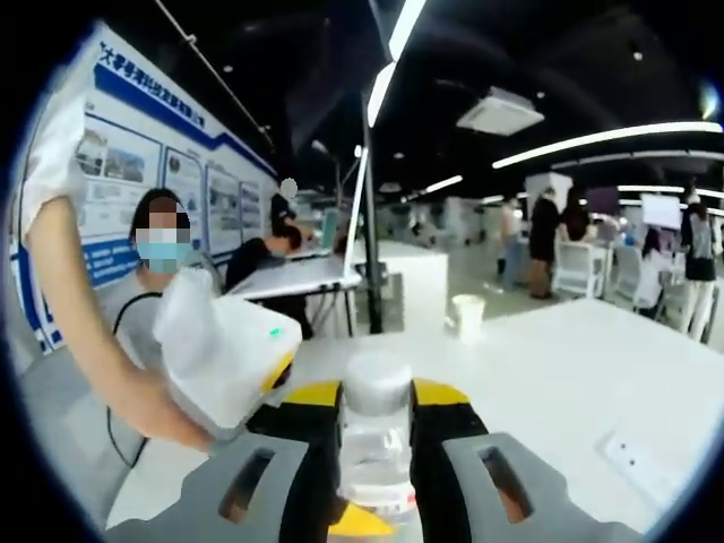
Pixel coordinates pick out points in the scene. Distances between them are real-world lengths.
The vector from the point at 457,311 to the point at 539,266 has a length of 9.5 ft.
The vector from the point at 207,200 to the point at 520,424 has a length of 9.9 ft.
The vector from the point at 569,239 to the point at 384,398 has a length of 9.9 ft.
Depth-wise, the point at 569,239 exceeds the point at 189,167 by 1.2 ft.
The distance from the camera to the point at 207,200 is 7.0 ft.
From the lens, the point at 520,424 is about 0.7 ft away.
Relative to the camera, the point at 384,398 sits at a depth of 0.3 ft.
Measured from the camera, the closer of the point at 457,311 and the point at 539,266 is the point at 457,311.
